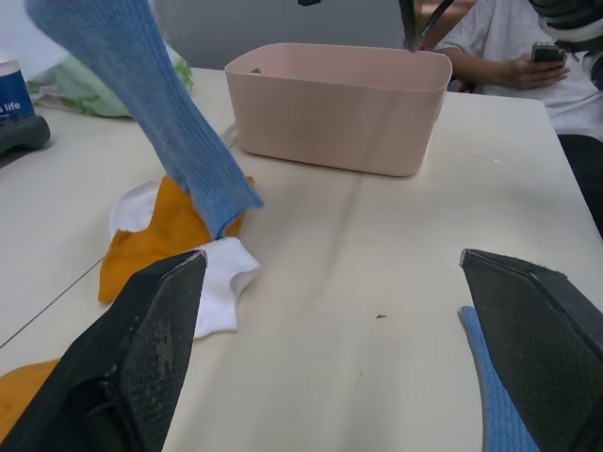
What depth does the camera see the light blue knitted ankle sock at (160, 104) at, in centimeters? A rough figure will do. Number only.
21
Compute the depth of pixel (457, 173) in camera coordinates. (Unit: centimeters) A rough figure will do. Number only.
40
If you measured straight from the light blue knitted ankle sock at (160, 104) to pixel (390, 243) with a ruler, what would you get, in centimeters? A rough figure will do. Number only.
20
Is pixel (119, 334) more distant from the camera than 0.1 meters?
no
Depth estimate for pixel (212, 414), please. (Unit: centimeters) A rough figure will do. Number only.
20
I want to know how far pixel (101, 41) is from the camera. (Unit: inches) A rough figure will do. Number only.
7
